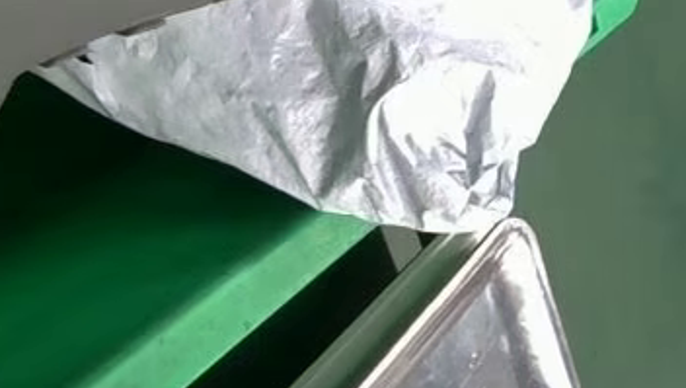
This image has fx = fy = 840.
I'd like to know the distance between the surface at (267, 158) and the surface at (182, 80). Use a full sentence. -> The surface at (267, 158) and the surface at (182, 80) sit about 0.026 metres from each other.
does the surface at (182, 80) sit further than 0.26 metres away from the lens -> No.
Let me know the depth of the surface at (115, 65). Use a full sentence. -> The camera is separated from the surface at (115, 65) by 0.202 metres.
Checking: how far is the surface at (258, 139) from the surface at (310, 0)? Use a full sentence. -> The vector from the surface at (258, 139) to the surface at (310, 0) has a length of 0.034 metres.
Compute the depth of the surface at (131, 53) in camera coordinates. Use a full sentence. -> Looking through the camera, the surface at (131, 53) is about 0.200 metres away.
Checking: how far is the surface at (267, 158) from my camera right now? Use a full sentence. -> In this image, the depth of the surface at (267, 158) is roughly 0.202 metres.
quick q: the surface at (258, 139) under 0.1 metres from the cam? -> No.
